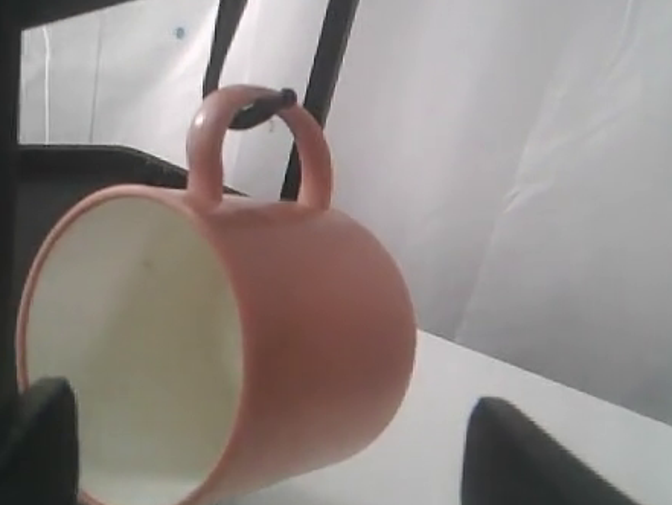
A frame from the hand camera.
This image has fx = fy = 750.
[request] Which of the point at (x=136, y=394) and the point at (x=35, y=231) is at the greater distance from the camera? Reply in plain English.
[reply] The point at (x=35, y=231) is further away.
[request] Does the pink mug near (x=317, y=344) sit beyond the 0.1 m mark from the camera?
[reply] Yes
[request] Can you see whether the point at (x=334, y=495) or the spot near (x=267, y=104) is farther from the camera? Reply in plain English.
[reply] The point at (x=334, y=495), by depth.
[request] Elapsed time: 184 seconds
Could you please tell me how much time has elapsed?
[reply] 184 seconds
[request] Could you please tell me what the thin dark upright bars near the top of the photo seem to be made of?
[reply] Black metal or plastic
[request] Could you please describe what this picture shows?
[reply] A pink mug with a pale interior hangs sideways by its handle from a black hook, in front of a whitish backdrop, with dark gripper fingers at the lower edges.
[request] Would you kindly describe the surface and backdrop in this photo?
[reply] There is a plain white surface with a pale, slightly creased whitish backdrop behind it.
